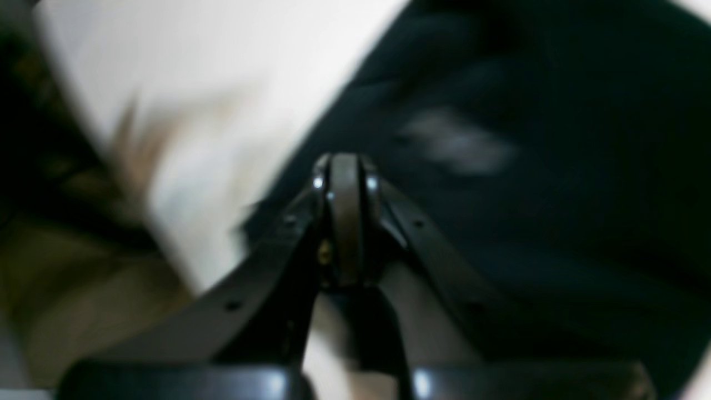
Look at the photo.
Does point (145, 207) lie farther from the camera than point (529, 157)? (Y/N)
Y

